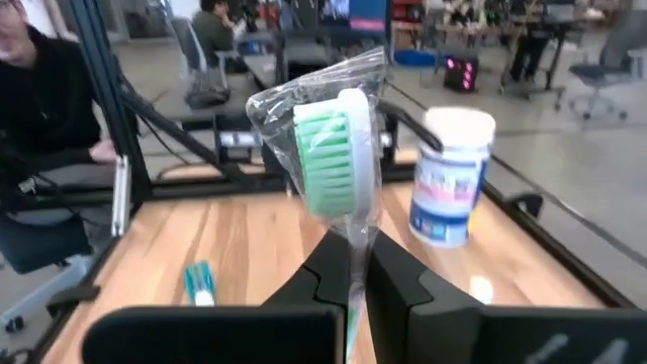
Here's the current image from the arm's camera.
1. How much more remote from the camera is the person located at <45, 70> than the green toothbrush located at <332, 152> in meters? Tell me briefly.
Roughly 0.95 meters.
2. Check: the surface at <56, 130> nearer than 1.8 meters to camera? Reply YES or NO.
YES
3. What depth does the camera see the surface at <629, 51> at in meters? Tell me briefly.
3.57 meters.
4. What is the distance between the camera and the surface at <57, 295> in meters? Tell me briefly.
That's 0.46 meters.
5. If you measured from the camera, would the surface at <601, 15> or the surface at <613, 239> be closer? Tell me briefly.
That would be the surface at <613, 239>.
